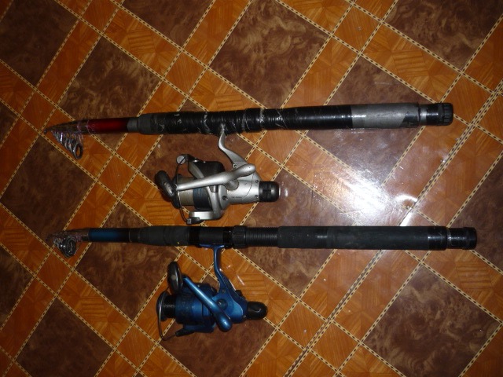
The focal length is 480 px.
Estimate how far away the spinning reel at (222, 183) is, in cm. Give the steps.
Opposite edges: (155, 176), (279, 191)
True size ≈ 15.8 cm
Apparent size = sqrt((279 - 155)^2 + (191 - 176)^2) = 125 px
Depth = focal length * true size / apparent size = 480 * 15.8 / 125 = 60.7 cm
